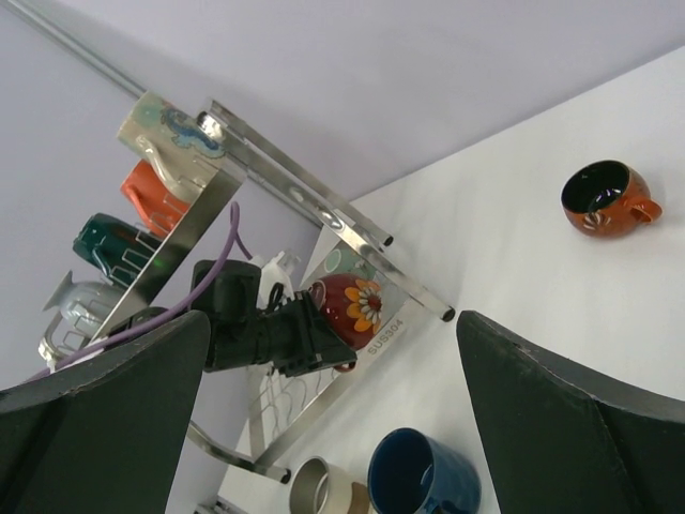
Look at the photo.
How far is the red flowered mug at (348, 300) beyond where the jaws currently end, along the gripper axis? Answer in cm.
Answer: about 21.8 cm
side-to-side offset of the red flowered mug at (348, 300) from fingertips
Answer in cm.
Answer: 1.2 cm right
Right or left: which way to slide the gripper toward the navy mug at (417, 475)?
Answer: right
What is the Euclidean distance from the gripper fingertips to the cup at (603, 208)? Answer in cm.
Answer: about 40.7 cm
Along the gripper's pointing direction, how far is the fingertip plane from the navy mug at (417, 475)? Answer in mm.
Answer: about 37 mm
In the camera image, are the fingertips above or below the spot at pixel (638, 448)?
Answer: above
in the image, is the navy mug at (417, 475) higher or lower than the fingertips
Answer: lower
